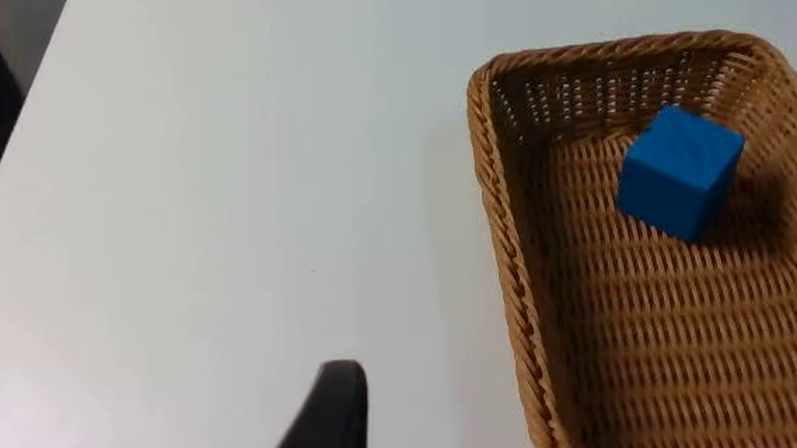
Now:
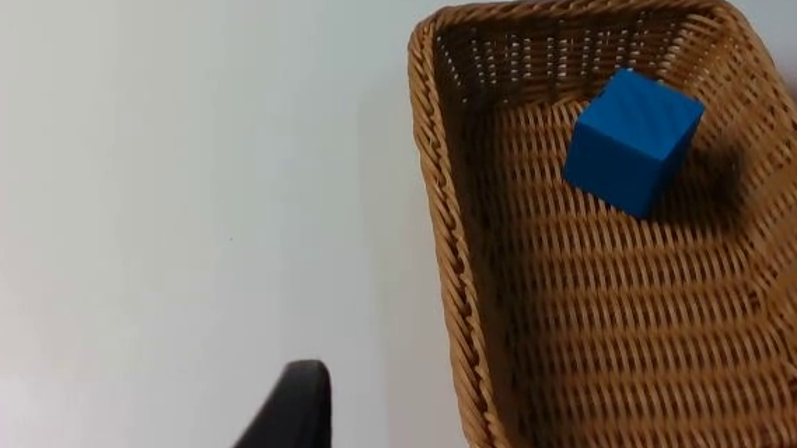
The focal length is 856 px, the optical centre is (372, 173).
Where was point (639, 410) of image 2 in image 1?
[693, 420]
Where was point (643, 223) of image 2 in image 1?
[693, 247]
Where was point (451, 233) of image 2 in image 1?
[512, 260]
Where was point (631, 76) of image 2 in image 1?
[675, 112]
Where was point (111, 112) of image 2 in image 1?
[200, 159]
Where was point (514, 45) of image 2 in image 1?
[565, 86]
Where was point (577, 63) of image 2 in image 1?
[625, 101]
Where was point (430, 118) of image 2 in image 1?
[490, 156]
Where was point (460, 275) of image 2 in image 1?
[521, 298]
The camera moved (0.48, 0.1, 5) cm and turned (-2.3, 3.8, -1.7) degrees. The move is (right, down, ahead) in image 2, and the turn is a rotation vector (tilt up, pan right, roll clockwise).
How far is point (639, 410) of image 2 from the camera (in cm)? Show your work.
In image 1: (693, 420)
Lens distortion: small
Without the rotation = (693, 420) rotated by (2.3, -3.8, 1.7) degrees = (620, 386)
Shift in y = 386 − 410 = -24 px
Pixels from centre = 386 − 173 = 213 px
Depth = (focal length × move down − pixels from centre × move ahead) / shift = (856 × 0.1 − 213 × 5) / (-24) = (85.6 − 1065) / (-24) = -979.4 / (-24) = 40.8 cm
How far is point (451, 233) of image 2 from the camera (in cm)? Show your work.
In image 1: (512, 260)
Lens distortion: small
Without the rotation = (512, 260) rotated by (2.3, -3.8, 1.7) degrees = (452, 228)
Shift in y = 228 − 233 = -5 px, too small to triangulate
Depth by eye ≈ 41.0 cm
